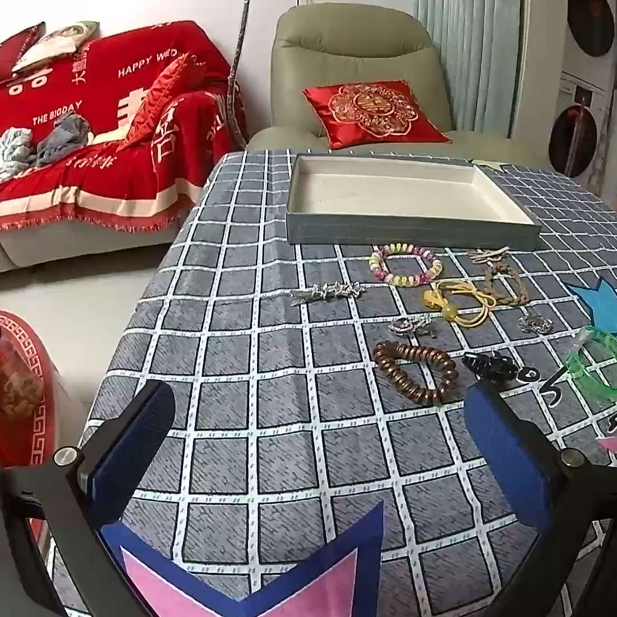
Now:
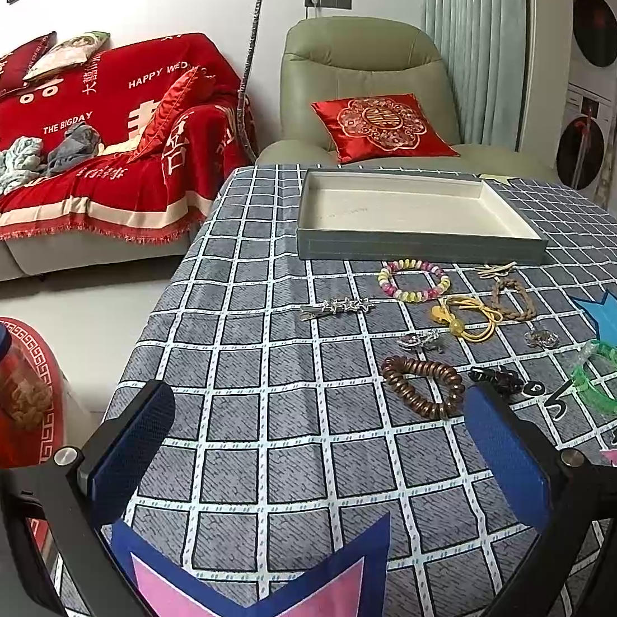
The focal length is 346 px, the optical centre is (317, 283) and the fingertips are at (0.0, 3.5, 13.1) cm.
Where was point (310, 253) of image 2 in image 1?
[300, 237]
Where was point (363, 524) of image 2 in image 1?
[356, 514]
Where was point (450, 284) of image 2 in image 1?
[442, 268]
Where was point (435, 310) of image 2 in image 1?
[427, 294]
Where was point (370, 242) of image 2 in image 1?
[361, 226]
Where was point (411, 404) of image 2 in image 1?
[404, 390]
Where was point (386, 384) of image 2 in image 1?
[377, 369]
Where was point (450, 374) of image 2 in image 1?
[443, 360]
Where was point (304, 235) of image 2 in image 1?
[294, 219]
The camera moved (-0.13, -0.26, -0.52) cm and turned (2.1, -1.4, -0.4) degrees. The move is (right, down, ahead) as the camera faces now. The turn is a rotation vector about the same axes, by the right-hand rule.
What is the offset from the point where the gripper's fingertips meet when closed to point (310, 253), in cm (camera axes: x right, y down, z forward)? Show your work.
Same point in image 1: (300, 237)
Lens distortion: small
Without the rotation = (300, 237) rotated by (-2.1, 1.4, 0.4) degrees = (309, 250)
Shift in y = 250 - 253 = -3 px, too small to triangulate
Estimated depth ≈ 35.2 cm
Right of the camera = (x - centre x) · depth / focal length = (310 - 317) · 35.2 / 346 = -0.7 cm
Down from the camera = (y - centre y) · depth / focal length = (253 - 283) · 35.2 / 346 = -3.1 cm
Offset = (right, down, depth) - fingertips = (-0.7, -3.1, 35.2) - (0.0, 3.5, 13.1) = (-0.7, -6.6, 22.1) cm
If I closed now, would that point be between the fingertips? no
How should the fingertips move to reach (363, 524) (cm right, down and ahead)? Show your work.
Same point in image 1: (356, 514)
Lens distortion: too large to triangulate
Estimated depth ≈ 14.8 cm
Right of the camera ≈ 2.4 cm
Down from the camera ≈ 12.6 cm
Offset = (right, down, depth) - fingertips = (2.4, 12.6, 14.8) - (0.0, 3.5, 13.1) = (2.4, 9.1, 1.7) cm
If I closed now, would that point be between the fingertips? no
